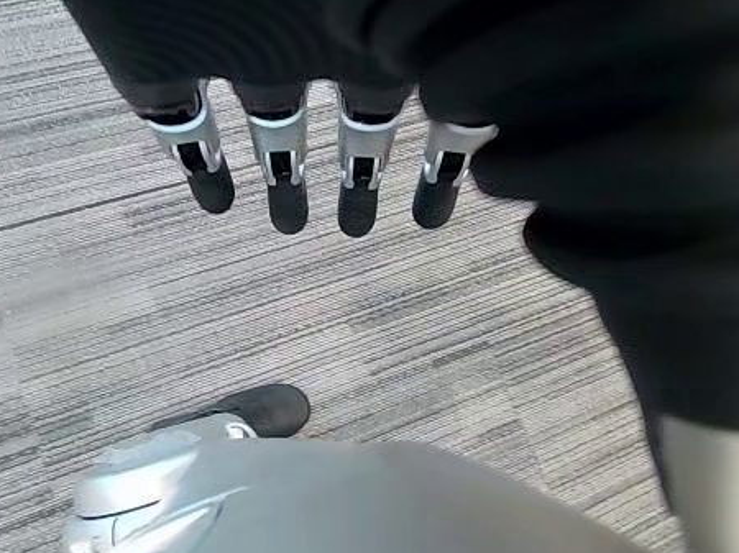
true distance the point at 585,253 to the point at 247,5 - 6 centimetres
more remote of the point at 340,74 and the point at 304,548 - the point at 304,548
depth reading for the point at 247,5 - 7 centimetres
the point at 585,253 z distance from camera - 7 centimetres
